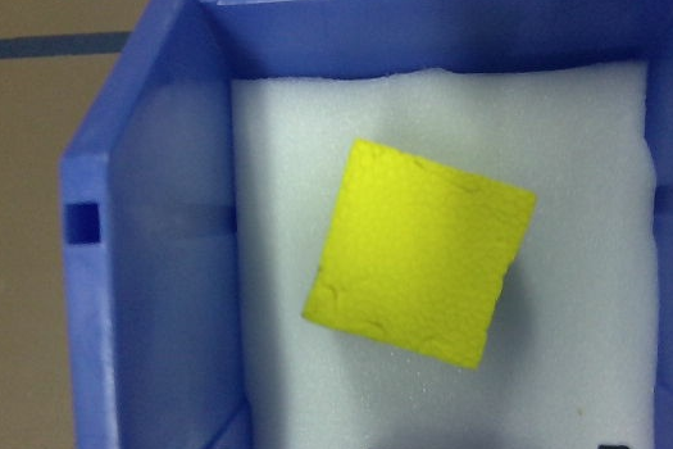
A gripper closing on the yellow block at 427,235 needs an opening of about 55 mm.
